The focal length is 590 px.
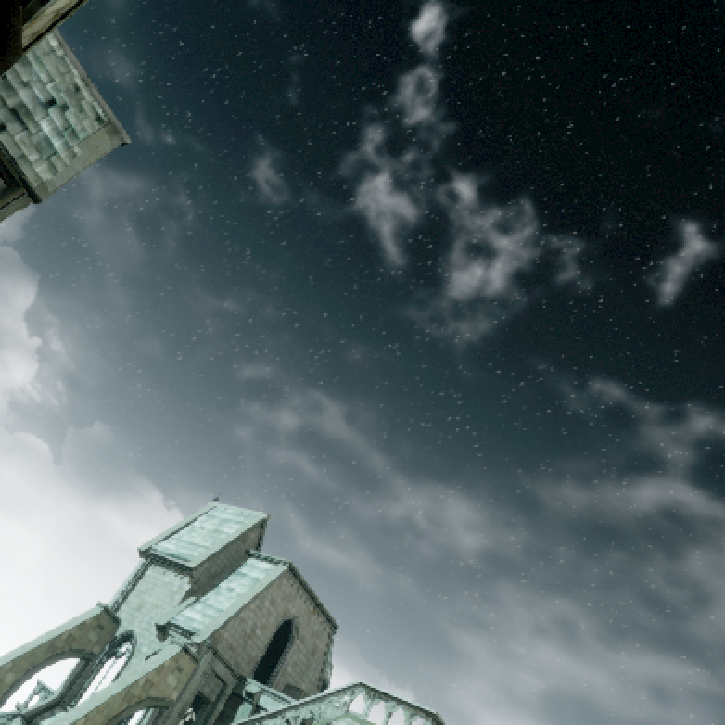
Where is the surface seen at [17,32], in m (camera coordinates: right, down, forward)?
(-2.49, -2.38, 3.78)

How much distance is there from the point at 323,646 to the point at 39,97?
33555mm

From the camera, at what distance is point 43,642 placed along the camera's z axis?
29.5 metres

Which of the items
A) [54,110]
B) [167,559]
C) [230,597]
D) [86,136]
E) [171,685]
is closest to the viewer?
[54,110]

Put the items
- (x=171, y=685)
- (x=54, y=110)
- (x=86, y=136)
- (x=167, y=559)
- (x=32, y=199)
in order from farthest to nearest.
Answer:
(x=167, y=559) > (x=171, y=685) > (x=86, y=136) > (x=54, y=110) > (x=32, y=199)

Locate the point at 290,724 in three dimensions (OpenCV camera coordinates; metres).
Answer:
(-3.65, 16.44, 28.68)

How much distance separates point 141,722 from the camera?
27.9 meters

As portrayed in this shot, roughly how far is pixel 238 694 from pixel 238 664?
1.36 m

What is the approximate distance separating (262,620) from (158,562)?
752 centimetres

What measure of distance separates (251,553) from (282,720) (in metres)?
11.2

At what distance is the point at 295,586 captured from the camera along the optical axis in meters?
35.3

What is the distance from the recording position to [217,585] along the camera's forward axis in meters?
34.2

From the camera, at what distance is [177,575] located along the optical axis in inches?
1348

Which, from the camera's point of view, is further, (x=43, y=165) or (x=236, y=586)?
(x=236, y=586)

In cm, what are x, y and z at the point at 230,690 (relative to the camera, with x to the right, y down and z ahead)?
(-695, 1637, 3086)

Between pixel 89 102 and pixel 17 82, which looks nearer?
pixel 17 82

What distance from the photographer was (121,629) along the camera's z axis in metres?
32.7

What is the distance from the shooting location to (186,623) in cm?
3091

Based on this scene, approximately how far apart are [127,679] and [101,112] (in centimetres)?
2379

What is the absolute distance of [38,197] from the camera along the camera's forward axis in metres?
14.0

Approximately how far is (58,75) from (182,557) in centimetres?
2711

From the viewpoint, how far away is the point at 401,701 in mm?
25016

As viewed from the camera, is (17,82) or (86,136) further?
(86,136)
